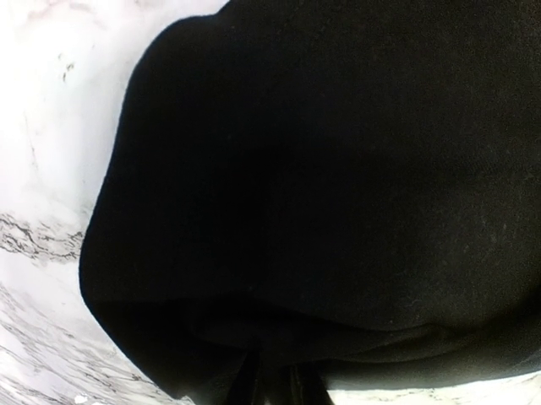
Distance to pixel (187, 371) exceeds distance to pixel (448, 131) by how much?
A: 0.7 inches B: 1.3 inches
B: 1.3 inches

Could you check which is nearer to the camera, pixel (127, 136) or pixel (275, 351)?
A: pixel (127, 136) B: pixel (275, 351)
A: pixel (127, 136)

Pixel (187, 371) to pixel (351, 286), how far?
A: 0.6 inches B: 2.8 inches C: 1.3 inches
B: 2.8 inches

